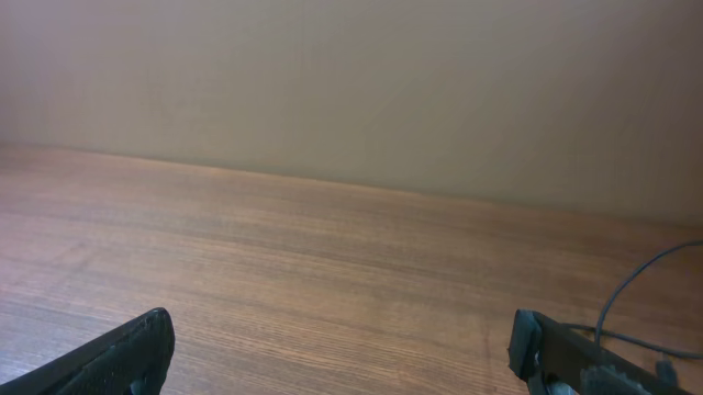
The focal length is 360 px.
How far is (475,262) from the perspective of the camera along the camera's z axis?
0.44 metres

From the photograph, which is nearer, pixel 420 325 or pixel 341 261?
pixel 420 325

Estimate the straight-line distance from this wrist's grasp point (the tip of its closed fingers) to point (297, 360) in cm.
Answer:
23.7

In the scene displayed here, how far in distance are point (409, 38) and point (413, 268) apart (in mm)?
344

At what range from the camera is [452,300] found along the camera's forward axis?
38.0 cm

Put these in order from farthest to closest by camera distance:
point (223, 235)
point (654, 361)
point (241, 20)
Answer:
1. point (241, 20)
2. point (223, 235)
3. point (654, 361)

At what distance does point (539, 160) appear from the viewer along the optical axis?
57.8 centimetres

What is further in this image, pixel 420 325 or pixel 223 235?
pixel 223 235

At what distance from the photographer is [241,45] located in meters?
0.59

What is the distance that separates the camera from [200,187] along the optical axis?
0.60 meters

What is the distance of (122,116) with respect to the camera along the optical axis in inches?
27.24

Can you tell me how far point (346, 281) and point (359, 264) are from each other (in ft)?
0.12

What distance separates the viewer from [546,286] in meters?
0.41

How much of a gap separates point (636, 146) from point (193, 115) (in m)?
0.74

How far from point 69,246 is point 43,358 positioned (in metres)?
0.18

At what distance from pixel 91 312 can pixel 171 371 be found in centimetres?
12.0

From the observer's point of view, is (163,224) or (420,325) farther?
(163,224)

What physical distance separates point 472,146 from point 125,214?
1.783 ft

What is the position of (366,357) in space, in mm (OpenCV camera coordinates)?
(16, 140, 309)

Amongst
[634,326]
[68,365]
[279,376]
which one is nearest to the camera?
[68,365]

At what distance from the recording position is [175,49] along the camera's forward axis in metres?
0.61

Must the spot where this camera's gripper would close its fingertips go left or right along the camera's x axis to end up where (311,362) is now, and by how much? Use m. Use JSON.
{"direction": "left", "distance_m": 0.031}

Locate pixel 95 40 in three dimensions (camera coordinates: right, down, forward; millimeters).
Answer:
(-455, -282, 635)

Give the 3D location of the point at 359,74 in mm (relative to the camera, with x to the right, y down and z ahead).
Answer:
(19, -198, 574)

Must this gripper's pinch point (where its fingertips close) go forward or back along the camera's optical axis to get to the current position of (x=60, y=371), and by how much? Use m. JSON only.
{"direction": "back", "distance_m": 0.034}

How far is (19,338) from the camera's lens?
0.31 metres

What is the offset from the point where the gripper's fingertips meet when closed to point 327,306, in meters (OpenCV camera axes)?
(-0.020, 0.077, 0.268)
